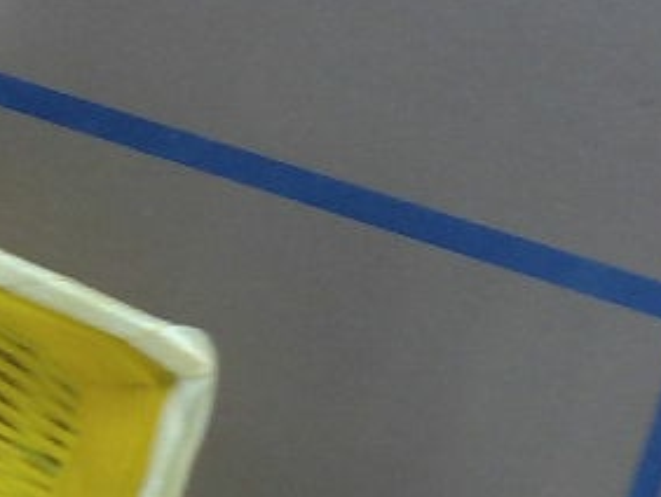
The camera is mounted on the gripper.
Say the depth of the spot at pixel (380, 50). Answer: 32.5 cm from the camera.
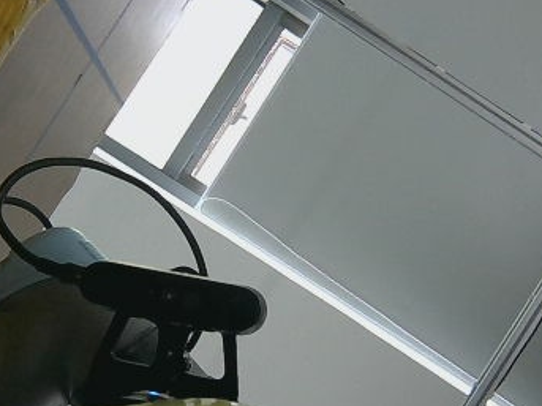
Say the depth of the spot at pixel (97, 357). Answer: 34.1 cm from the camera.
